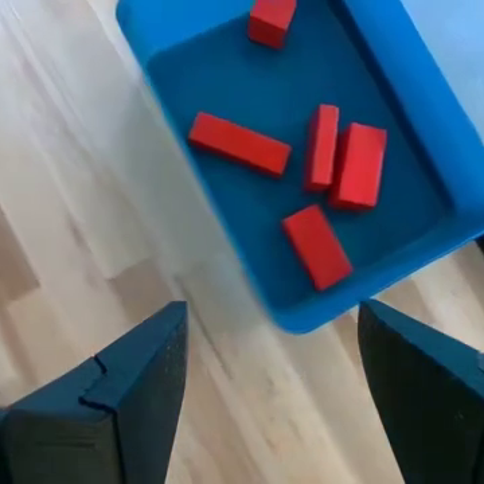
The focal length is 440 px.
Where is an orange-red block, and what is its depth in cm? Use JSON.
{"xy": [352, 192], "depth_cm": 32.7}
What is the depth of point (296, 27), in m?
0.368
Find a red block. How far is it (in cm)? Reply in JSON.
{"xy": [316, 244], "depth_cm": 33.1}
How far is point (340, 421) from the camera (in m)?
0.335
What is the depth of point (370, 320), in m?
0.097
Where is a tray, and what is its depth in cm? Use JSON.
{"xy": [352, 62], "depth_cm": 36.9}
